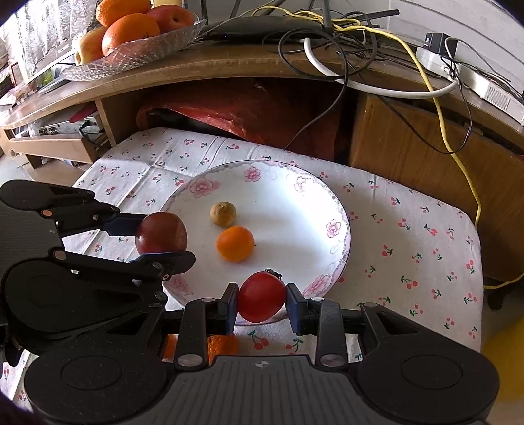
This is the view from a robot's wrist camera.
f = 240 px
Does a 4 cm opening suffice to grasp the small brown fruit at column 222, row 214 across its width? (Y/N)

Y

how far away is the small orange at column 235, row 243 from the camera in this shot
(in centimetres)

I'd say 20.9 cm.

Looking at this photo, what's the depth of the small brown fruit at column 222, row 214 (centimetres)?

I'd say 23.3 cm.

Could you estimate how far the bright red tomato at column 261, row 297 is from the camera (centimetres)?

13.7 cm, roughly.

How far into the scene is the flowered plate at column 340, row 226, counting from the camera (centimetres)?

21.4 cm or so.

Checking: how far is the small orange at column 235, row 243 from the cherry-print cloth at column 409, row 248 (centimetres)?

The distance is about 18.0 cm.

